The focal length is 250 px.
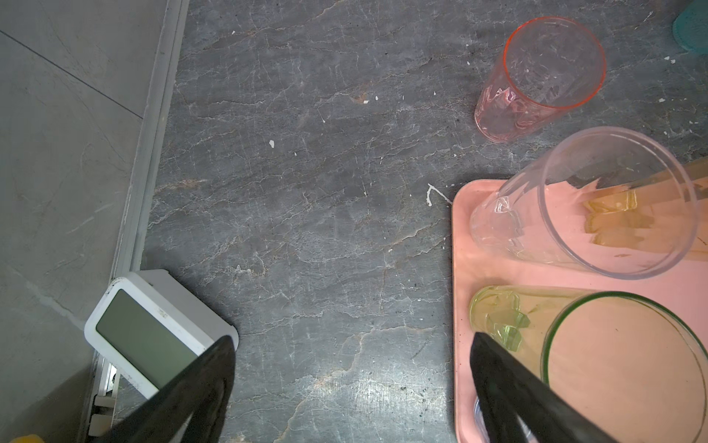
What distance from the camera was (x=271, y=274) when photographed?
290 mm

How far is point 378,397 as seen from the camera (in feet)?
0.86

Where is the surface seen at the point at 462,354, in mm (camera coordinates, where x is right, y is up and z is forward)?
(114, -140, 259)

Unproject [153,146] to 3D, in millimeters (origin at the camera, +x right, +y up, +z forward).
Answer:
(-269, 80, 334)

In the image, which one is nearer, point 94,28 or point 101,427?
point 101,427

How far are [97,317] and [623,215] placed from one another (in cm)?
46.8

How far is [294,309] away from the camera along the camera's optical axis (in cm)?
28.2

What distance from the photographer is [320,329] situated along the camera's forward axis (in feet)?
0.91

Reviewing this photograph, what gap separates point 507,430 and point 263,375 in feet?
0.88

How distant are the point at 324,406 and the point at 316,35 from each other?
423 millimetres

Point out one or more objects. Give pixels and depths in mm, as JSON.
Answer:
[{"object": "screen", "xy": [153, 333], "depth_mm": 242}]

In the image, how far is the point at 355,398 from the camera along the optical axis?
0.26m

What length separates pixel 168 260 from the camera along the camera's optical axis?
302 millimetres

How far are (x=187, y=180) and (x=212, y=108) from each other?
3.77 inches

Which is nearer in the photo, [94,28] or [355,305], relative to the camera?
[355,305]

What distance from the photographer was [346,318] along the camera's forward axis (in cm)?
27.6

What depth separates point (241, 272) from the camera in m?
0.29
